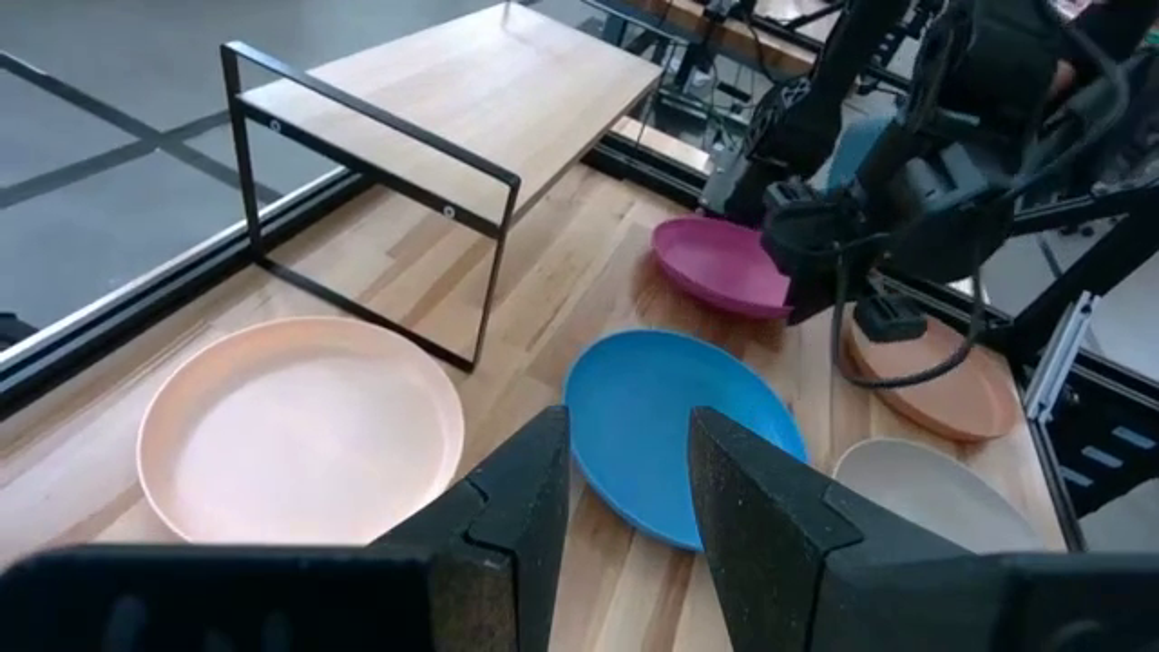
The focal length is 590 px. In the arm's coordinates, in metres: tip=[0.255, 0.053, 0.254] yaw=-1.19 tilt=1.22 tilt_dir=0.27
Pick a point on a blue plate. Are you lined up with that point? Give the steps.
Blue plate: pixel (649, 373)
Where the gripper would land if lowered straight down: below the picture
Offset right in the picture ≈ 0.116 m
Offset up in the picture ≈ 0.281 m
Picture right, in the arm's axes = (cos(yaw), sin(yaw)) = (cos(-1.19), sin(-1.19)) = (0.372, -0.928)
Picture up, in the arm's axes = (-sin(yaw), cos(yaw)) = (0.928, 0.372)
Move = offset right × picture right + offset up × picture up = 0.116 × (0.372, -0.928) + 0.281 × (0.928, 0.372) = (0.304, -0.003) m
New position = tip + move = (0.255, 0.053) + (0.304, -0.003) = (0.559, 0.050) m
Length of the move = √(0.304² + (-0.003)²) = 0.304 m
Lined up (within 0.02 m)? 0.304 ≥ 0.02, so no
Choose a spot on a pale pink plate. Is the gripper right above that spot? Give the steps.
Pale pink plate: pixel (299, 444)
Where the gripper would land if lowered straight down: below the picture
Offset right in the picture ≈ -0.129 m
Offset up in the picture ≈ 0.166 m
Picture right, in the arm's axes = (cos(yaw), sin(yaw)) = (cos(-1.19), sin(-1.19)) = (0.372, -0.928)
Picture up, in the arm's axes = (-sin(yaw), cos(yaw)) = (0.928, 0.372)
Move = offset right × picture right + offset up × picture up = -0.129 × (0.372, -0.928) + 0.166 × (0.928, 0.372) = (0.106, 0.181) m
New position = tip + move = (0.255, 0.053) + (0.106, 0.181) = (0.361, 0.234) m
Length of the move = √(0.106² + 0.181²) = 0.210 m
Lined up (within 0.02 m)? 0.210 ≥ 0.02, so no
